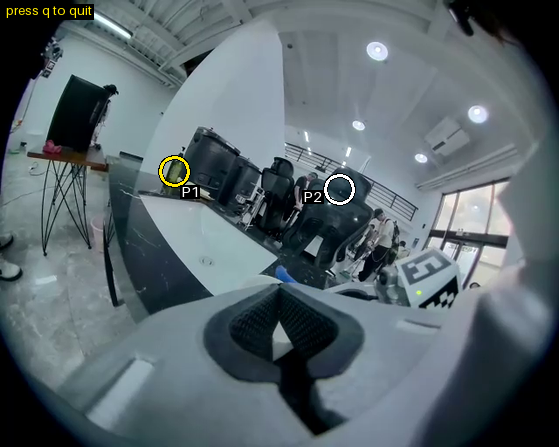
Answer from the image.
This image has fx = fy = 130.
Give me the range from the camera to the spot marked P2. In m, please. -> 0.824
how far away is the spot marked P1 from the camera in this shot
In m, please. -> 0.507
